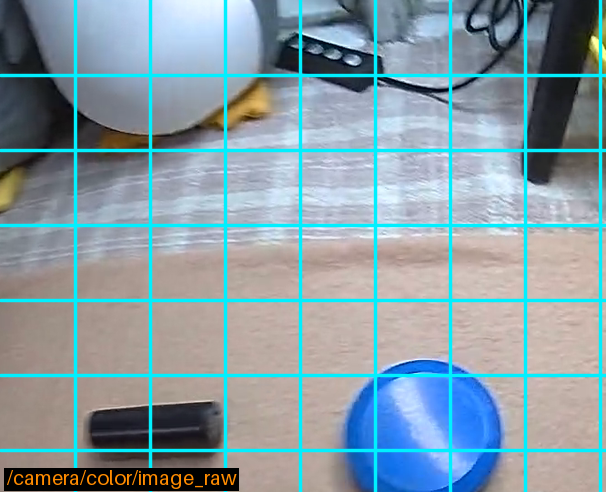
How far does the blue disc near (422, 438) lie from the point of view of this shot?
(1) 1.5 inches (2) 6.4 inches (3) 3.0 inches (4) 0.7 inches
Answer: (2)
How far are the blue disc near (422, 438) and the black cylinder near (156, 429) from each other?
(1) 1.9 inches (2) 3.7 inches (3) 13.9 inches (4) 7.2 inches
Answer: (2)
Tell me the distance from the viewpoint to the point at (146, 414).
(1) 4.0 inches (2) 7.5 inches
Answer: (2)
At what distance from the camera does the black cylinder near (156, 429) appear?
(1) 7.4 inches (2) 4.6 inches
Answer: (1)
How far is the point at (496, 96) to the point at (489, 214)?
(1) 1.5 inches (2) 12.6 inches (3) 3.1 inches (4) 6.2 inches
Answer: (3)
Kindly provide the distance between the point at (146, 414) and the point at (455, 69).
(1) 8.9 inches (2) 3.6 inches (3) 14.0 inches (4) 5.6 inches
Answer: (1)
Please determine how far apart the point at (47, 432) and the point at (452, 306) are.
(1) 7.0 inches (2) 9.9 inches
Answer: (1)
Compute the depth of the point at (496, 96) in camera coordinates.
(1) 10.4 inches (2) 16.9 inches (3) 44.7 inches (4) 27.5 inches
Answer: (1)
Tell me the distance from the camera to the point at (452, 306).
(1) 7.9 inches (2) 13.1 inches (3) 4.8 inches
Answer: (1)
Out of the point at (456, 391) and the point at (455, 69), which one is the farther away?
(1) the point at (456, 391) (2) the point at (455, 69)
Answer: (2)
